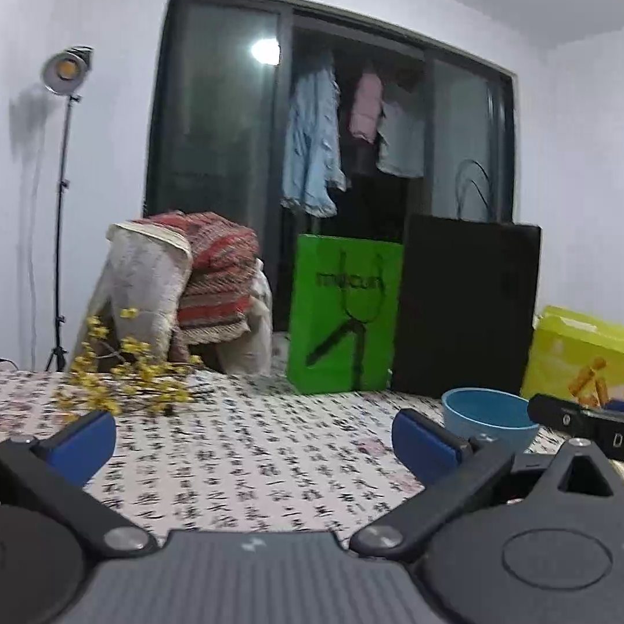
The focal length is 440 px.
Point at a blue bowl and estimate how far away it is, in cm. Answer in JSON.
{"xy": [493, 413], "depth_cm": 58.2}
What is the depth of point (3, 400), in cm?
60.3
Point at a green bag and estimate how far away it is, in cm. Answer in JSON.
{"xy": [345, 292], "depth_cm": 75.0}
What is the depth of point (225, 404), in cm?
69.7
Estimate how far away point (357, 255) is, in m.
0.747
